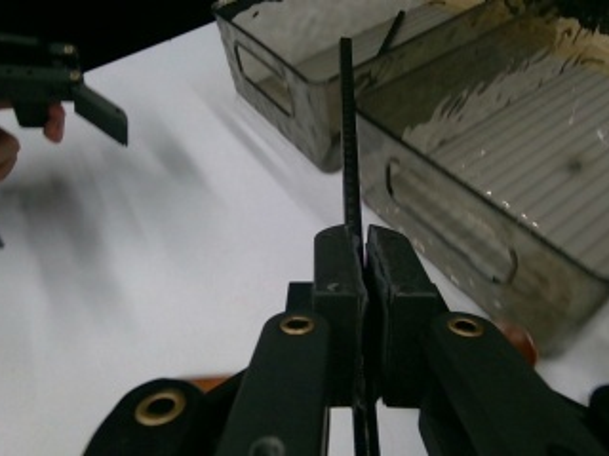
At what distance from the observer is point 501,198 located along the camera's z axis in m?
0.266

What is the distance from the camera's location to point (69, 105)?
1.368 ft

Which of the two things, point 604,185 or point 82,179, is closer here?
point 604,185

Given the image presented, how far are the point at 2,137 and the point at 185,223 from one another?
133mm

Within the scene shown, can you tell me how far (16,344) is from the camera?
0.253 metres

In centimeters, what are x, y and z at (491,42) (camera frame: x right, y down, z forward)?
(12.2, -12.1, 26.5)

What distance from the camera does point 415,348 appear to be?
0.249 feet

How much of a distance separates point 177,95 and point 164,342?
25.6 cm

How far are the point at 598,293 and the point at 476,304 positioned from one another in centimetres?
7.8

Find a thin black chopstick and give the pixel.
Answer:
(349, 133)

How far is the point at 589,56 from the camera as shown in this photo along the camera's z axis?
0.339 meters

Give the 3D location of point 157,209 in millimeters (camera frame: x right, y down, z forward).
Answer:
(-109, -13, 307)

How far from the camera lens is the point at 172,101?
1.299 feet

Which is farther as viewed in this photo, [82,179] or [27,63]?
[82,179]

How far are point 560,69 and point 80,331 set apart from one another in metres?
0.408

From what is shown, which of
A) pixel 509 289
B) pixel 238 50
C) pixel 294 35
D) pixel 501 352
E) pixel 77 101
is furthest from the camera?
pixel 294 35

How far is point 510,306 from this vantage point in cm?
19.4

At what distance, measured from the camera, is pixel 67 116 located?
406 mm
